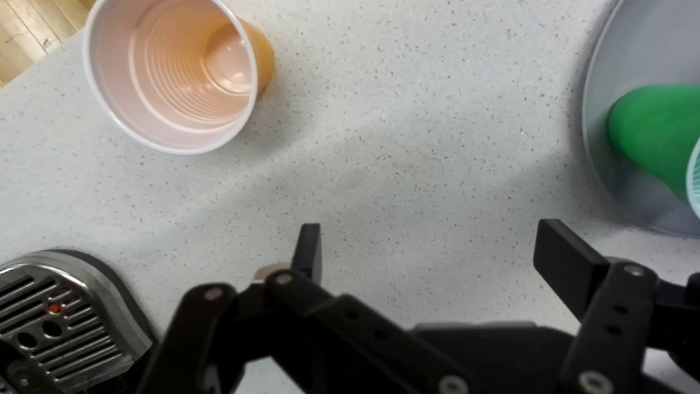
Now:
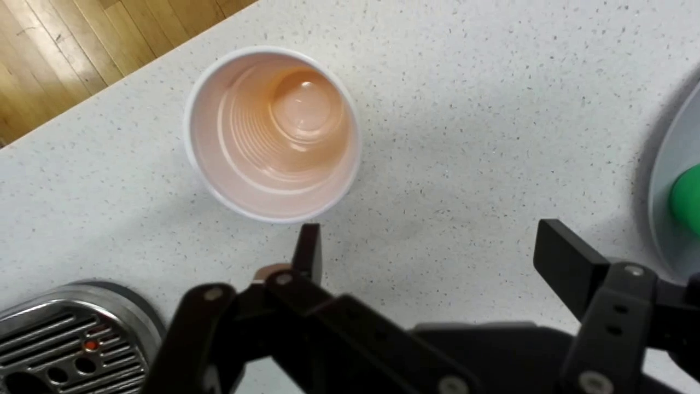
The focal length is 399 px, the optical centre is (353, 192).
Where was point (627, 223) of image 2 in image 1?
[568, 157]
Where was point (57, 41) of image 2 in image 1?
[44, 46]
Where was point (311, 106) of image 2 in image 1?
[243, 58]
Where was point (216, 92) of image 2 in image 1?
[120, 31]
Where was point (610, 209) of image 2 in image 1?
[549, 144]
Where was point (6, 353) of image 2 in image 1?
out of view
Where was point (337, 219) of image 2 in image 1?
[281, 172]
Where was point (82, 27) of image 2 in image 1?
[67, 30]
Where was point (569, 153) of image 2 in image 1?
[501, 89]
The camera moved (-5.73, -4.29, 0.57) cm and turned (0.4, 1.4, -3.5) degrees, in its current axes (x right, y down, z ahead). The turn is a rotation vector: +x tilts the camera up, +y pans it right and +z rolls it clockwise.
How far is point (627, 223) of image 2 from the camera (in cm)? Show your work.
Same point in image 1: (568, 157)
Lens distortion: small
Corrected for the turn = (568, 157) rotated by (-0.4, -1.4, 3.5) degrees = (557, 173)
Shift in x = 557 - 627 = -70 px
Pixels from centre = 557 - 353 = 204 px
Depth = (focal length · move right - pixels from centre · move ahead) / shift = (399 · (-5.73) - 204 · 0.57) / (-70) = (-2286.27 - 116.28) / (-70) = -2402.55 / (-70) = 34.3 cm
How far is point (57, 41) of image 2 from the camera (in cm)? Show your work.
Same point in image 1: (44, 46)
Lens distortion: small
Corrected for the turn = (44, 46) rotated by (-0.4, -1.4, 3.5) degrees = (39, 27)
Shift in x = 39 - 57 = -18 px
Pixels from centre = 39 - 353 = -314 px
Depth = (focal length · move right - pixels from centre · move ahead) / shift = (399 · (-5.73) - (-314) · 0.57) / (-18) = (-2286.27 - (-178.98)) / (-18) = -2107.29 / (-18) = 117.1 cm
